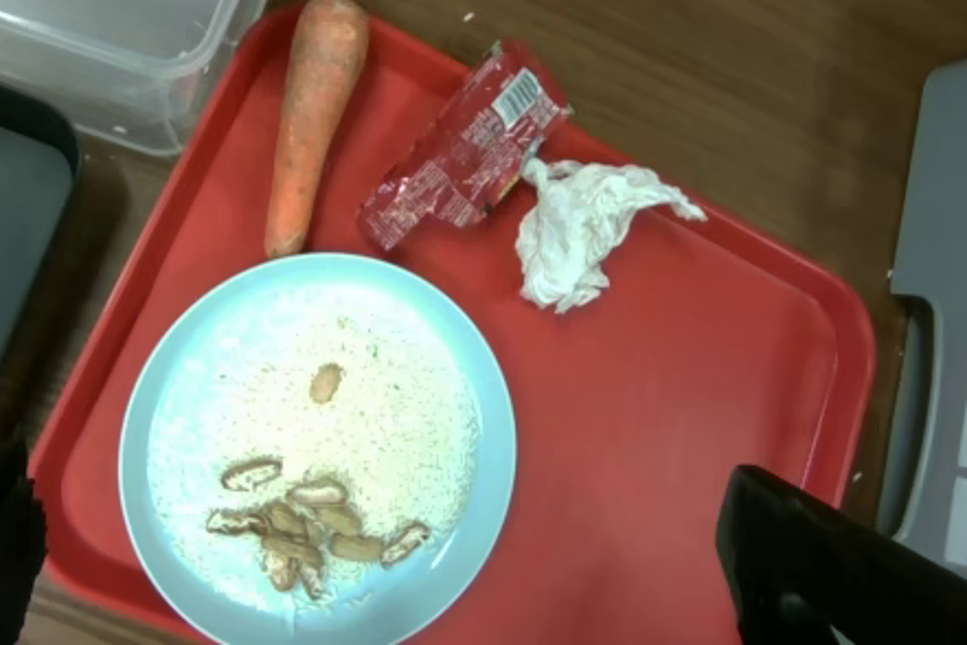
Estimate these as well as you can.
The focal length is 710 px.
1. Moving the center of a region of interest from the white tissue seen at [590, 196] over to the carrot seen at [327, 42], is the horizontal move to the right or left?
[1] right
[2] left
2
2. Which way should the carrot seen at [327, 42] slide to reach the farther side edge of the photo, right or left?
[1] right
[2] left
1
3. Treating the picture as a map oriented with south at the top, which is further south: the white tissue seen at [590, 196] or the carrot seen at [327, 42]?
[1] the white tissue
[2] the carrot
2
